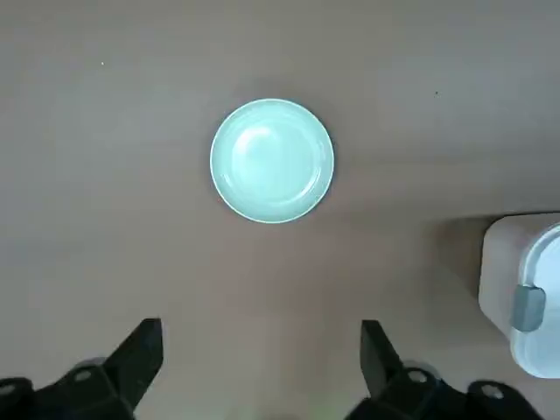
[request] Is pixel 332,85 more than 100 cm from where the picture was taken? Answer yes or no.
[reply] no
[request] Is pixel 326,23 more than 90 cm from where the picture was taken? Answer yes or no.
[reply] no
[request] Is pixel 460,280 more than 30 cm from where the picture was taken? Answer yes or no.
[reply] yes
